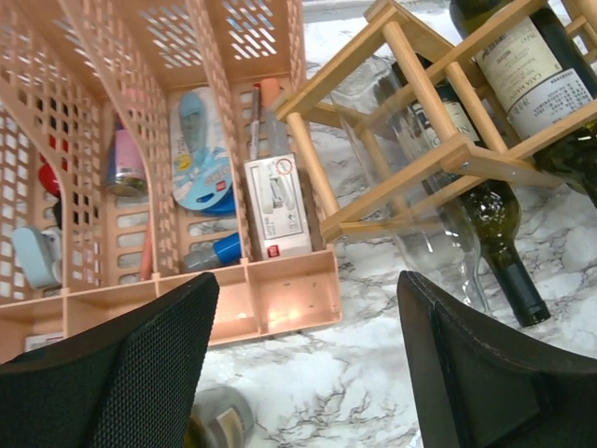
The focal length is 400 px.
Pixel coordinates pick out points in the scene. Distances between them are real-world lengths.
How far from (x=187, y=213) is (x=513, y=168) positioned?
1.130ft

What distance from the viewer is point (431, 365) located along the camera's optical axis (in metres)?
0.10

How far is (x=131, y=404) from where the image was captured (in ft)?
0.28

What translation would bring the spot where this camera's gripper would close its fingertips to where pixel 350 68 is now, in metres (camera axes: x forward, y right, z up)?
(0.152, 0.036, 0.137)

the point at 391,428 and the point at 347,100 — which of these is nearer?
the point at 347,100

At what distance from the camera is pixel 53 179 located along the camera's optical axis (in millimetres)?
461

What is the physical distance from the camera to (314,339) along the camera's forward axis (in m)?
0.43

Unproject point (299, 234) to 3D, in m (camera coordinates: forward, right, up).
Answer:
(0.424, 0.002, -0.011)

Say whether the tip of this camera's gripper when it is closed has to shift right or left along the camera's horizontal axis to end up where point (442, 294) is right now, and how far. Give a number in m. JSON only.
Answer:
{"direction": "right", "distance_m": 0.038}

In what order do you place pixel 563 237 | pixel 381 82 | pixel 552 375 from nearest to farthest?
pixel 552 375, pixel 381 82, pixel 563 237

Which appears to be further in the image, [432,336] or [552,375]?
[432,336]

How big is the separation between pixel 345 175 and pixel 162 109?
0.759 ft

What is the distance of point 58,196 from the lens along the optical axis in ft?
1.52

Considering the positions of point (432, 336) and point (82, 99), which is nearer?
point (432, 336)

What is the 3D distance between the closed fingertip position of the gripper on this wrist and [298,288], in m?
0.30

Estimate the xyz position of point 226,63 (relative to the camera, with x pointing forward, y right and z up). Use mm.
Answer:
(484, -84, 189)

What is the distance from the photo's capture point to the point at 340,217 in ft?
0.97

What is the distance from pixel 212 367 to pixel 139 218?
188 millimetres

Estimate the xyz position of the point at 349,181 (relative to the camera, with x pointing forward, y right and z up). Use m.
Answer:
(0.488, 0.062, 0.051)

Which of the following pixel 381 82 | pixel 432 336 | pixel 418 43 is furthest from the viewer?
pixel 381 82

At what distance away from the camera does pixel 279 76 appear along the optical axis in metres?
0.52

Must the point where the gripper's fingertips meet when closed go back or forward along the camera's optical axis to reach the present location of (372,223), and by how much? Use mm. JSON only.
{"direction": "forward", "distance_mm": 173}

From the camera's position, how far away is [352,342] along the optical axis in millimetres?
433

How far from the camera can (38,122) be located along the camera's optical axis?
0.38 meters

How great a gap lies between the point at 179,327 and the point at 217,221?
370 millimetres

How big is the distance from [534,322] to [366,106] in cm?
25.2

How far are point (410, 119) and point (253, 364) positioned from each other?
293mm
